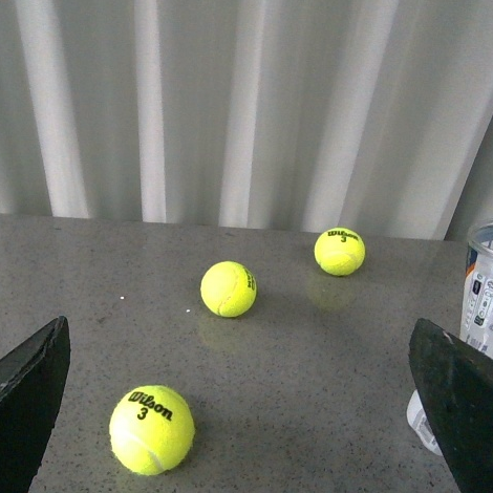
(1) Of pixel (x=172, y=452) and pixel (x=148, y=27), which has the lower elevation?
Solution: Pixel (x=172, y=452) is lower.
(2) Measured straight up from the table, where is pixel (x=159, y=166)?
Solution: It's 10.8 cm up.
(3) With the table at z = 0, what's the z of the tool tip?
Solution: The drop is 26.5 cm.
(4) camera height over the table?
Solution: It's 33.4 cm up.
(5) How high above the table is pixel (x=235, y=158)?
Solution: It's 12.6 cm up.
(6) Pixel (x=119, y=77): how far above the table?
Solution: Its height is 23.4 cm.
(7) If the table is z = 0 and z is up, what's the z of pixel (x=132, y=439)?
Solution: Its height is 4.9 cm.
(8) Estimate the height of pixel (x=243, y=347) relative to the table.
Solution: Its height is 0.0 cm.
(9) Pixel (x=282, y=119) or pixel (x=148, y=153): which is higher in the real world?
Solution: It's pixel (x=282, y=119).
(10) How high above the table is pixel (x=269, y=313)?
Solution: Its height is 0.0 cm.
